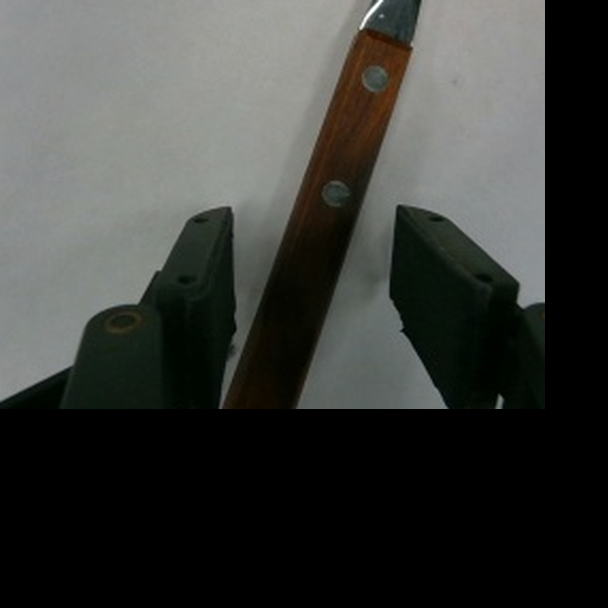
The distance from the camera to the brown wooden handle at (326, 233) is 105 millimeters.
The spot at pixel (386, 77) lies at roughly 103 millimeters from the camera.
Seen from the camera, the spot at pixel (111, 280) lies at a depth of 112 millimeters.
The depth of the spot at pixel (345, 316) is 114 millimeters.
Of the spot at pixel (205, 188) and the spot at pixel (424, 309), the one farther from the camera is the spot at pixel (205, 188).
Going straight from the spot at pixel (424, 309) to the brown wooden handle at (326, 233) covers 29 millimeters.
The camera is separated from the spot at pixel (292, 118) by 112 millimeters.
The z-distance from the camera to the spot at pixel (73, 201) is 111 millimeters.
